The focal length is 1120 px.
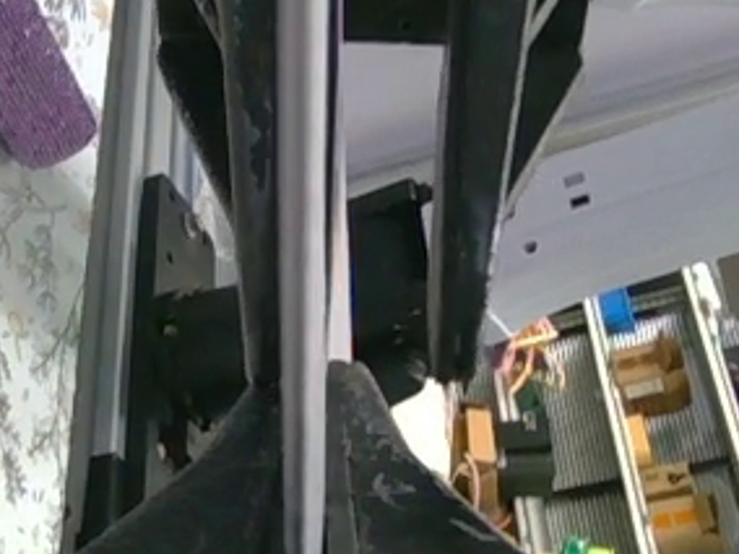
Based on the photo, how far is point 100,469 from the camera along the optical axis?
1.508ft

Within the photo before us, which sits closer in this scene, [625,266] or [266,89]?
[266,89]

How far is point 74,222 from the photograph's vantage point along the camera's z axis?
0.487 meters

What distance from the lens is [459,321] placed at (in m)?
0.128

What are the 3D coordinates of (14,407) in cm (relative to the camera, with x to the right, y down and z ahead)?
(-13.0, 4.7, 40.6)

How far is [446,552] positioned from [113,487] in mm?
404

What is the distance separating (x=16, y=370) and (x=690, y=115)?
27.9 cm

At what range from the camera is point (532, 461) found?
12.671 ft

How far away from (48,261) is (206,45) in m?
0.307

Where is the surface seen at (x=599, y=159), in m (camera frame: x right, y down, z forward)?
(0.092, -0.047, 0.454)

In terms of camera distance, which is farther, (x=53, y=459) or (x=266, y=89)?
(x=53, y=459)

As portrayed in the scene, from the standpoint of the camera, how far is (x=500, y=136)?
12.7cm

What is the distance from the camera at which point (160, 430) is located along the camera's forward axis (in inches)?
19.77

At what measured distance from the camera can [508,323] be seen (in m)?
0.477

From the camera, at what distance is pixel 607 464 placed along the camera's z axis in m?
4.206

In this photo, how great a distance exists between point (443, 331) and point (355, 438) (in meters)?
0.022

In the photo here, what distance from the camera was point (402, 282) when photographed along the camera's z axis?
0.471 meters

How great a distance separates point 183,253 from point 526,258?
0.201 m

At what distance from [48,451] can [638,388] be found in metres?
4.039

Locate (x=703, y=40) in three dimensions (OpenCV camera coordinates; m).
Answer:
(0.239, -0.171, 0.807)
